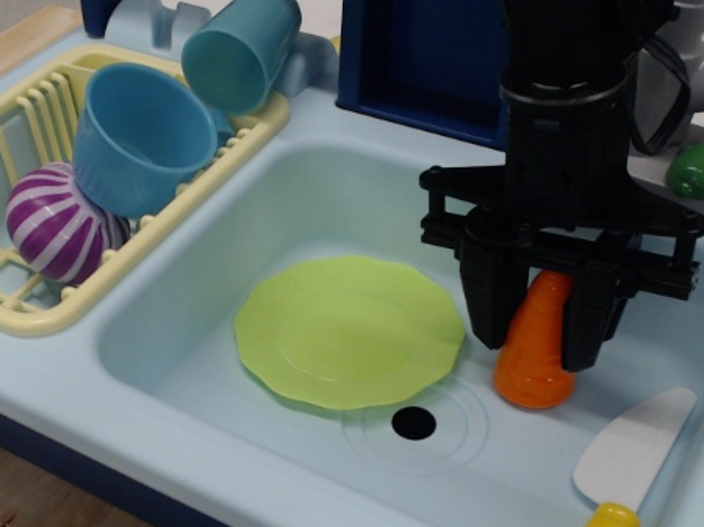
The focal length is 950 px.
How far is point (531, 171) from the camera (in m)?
0.318
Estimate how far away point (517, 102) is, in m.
0.298
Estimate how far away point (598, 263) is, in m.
0.323
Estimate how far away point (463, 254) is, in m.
0.353
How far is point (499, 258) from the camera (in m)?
0.348
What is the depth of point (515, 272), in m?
0.368
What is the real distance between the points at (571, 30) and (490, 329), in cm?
12.1
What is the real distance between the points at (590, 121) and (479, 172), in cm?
5.8
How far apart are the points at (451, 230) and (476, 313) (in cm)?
3.3
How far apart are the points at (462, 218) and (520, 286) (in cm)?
3.9
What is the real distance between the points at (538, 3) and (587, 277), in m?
0.093
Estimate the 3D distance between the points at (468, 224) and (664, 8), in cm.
9.5
